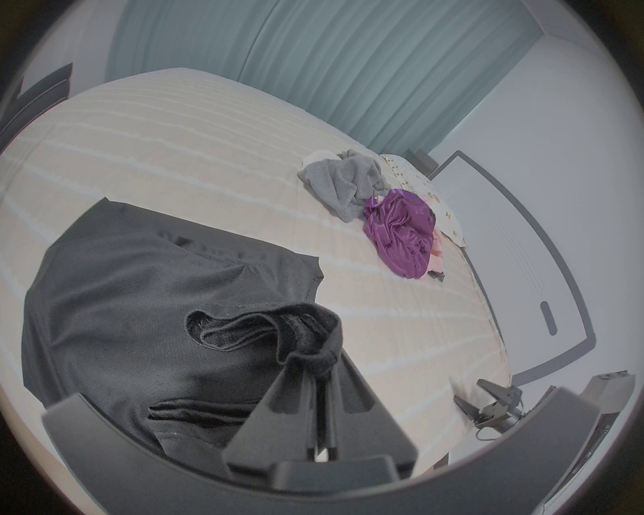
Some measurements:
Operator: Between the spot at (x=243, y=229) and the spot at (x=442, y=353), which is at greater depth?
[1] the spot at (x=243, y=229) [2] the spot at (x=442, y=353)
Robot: 2
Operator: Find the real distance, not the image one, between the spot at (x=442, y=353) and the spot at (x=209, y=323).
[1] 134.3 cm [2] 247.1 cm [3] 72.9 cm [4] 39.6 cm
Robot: 4
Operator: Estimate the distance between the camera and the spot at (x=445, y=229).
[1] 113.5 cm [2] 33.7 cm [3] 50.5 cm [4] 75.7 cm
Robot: 4
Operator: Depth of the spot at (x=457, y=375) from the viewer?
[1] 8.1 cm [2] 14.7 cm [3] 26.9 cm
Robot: 3
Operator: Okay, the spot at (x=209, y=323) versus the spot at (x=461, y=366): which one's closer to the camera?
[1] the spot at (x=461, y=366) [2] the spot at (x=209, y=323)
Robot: 2
